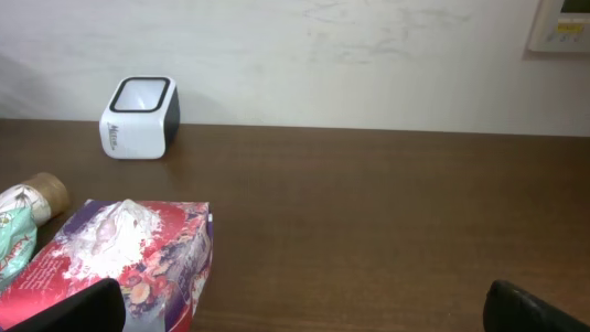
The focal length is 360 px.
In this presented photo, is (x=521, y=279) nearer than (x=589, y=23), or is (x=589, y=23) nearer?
(x=521, y=279)

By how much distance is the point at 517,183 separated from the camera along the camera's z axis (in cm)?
47.9

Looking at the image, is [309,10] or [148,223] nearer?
[148,223]

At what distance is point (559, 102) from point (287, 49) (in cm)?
46.2

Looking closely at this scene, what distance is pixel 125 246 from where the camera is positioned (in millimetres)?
269

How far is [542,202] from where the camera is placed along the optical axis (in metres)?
0.439

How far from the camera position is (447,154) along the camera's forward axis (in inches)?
21.59

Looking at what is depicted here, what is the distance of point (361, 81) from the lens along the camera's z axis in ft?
1.936

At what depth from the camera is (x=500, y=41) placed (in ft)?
1.790

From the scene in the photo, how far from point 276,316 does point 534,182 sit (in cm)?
40.3

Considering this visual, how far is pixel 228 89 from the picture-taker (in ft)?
2.003

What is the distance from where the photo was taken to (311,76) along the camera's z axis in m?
0.592

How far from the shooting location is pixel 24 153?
0.535 meters

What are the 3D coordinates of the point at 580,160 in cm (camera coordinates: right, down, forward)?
(44.0, -0.9, 54.1)

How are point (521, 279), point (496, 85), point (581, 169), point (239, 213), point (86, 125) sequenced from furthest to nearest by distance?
point (86, 125)
point (496, 85)
point (581, 169)
point (239, 213)
point (521, 279)

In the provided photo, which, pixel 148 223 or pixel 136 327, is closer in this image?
pixel 136 327

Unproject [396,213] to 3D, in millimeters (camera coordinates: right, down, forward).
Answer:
(118, 55, 414)

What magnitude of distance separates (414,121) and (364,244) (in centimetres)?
32.8

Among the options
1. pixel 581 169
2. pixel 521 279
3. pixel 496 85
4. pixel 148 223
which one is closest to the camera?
pixel 148 223

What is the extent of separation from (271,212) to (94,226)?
0.185 metres

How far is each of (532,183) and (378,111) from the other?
0.829ft

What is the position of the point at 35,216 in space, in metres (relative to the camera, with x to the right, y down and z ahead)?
(-0.258, 0.050, 0.355)

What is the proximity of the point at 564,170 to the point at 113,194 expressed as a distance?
62.2 cm
